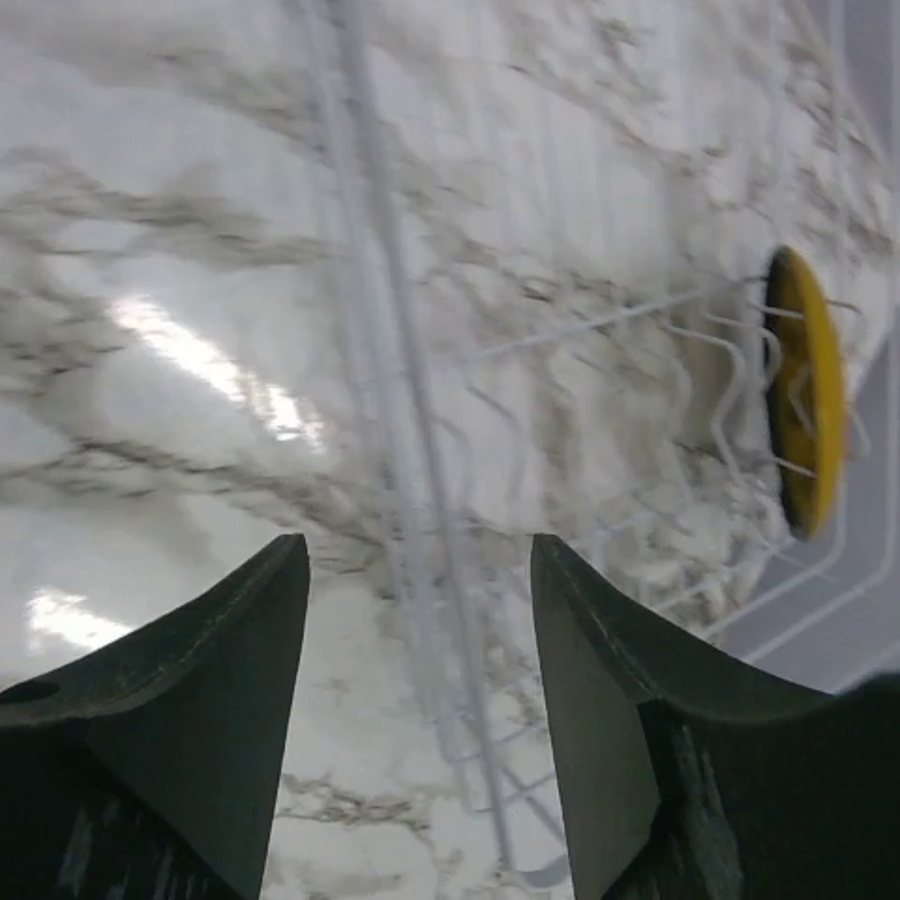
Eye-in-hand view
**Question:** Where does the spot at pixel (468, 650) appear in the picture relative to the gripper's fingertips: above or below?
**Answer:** In the picture, the spot at pixel (468, 650) is below the gripper's fingertips.

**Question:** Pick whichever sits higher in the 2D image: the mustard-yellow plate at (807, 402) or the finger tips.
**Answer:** The mustard-yellow plate at (807, 402) is higher in the 2D image.

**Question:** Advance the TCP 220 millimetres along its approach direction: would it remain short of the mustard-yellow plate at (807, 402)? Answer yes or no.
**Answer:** No.

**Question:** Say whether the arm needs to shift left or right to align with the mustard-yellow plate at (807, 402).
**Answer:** From the hand's current position, the mustard-yellow plate at (807, 402) is to the right.

